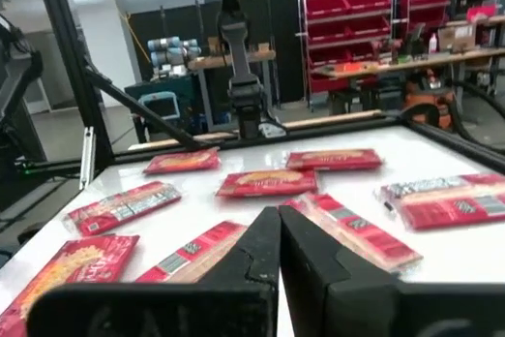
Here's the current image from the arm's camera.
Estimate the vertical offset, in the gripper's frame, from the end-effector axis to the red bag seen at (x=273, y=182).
down: 150 millimetres
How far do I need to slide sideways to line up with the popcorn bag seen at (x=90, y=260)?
left: 196 millimetres
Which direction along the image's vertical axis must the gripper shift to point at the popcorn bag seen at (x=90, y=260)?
down
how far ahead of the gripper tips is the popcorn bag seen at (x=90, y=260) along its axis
213 millimetres
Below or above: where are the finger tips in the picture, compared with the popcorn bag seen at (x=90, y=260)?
above
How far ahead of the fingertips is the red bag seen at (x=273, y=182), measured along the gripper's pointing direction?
373 millimetres
